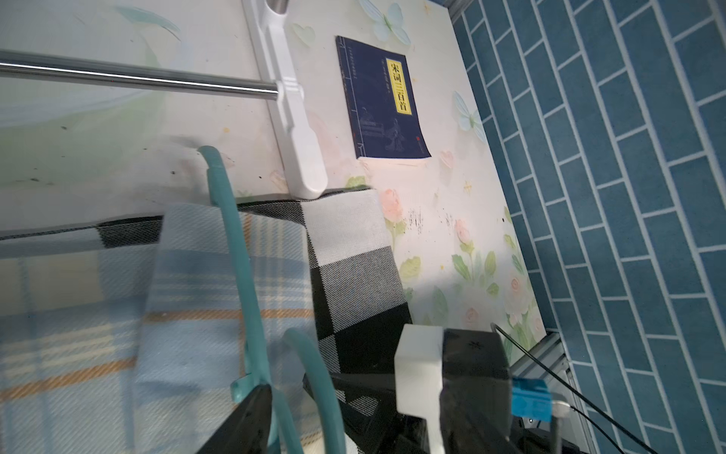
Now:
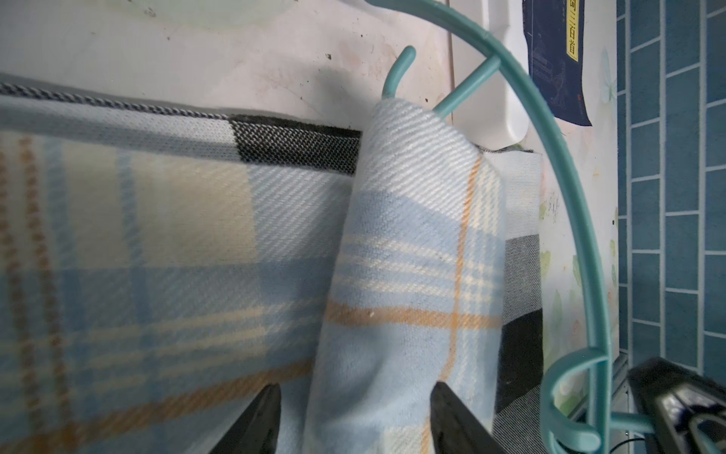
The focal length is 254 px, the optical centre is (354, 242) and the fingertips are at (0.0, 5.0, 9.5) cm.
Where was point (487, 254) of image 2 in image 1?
[273, 270]
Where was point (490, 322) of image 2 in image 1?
[284, 313]
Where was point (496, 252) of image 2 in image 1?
[284, 268]
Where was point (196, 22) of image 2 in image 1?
[78, 179]
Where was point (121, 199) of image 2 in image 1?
[20, 280]
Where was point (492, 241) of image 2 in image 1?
[278, 261]
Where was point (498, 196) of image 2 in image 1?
[284, 233]
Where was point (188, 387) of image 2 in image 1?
[62, 371]
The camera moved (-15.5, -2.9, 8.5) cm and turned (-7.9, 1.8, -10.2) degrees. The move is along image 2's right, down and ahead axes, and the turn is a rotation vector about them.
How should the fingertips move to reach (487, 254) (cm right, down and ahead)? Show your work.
In image 1: (273, 270)
Lens distortion: small
Without the rotation = (273, 270) rotated by (7.9, -1.8, 10.2) degrees = (264, 220)
Shift in x = 264 - 487 = -223 px
Pixels from centre = 264 - 354 = -90 px
Depth = (focal length × move right - pixels from centre × move ahead) / shift = (254 × (-15.5) - (-90) × 8.5) / (-223) = (-3937 - (-765)) / (-223) = -3172 / (-223) = 14.2 cm
Right of the camera = (x - centre x) × depth / focal length = (487 - 354) × 14.2 / 254 = 7.4 cm
Down from the camera = (y - centre y) × depth / focal length = (254 - 242) × 14.2 / 254 = 0.7 cm
From the fingertips = (right, down, depth) - fingertips = (7.4, 0.7, 14.2) - (0.0, 5.0, 9.5) = (7.4, -4.3, 4.7) cm
Between the fingers? no
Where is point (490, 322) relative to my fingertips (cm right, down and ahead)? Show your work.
In image 1: (284, 313)
Lens distortion: small
Without the rotation = (284, 313) rotated by (7.9, -1.8, 10.2) degrees = (269, 263)
Shift in x = 269 - 490 = -221 px
Pixels from centre = 269 - 354 = -85 px
Depth = (focal length × move right - pixels from centre × move ahead) / shift = (254 × (-15.5) - (-85) × 8.5) / (-221) = (-3937 - (-722.5)) / (-221) = -3214.5 / (-221) = 14.5 cm
Right of the camera ≈ 7.7 cm
Down from the camera ≈ 4.3 cm
From the fingertips = (right, down, depth) - fingertips = (7.7, 4.3, 14.5) - (0.0, 5.0, 9.5) = (7.7, -0.7, 5.0) cm
Between the fingers? no
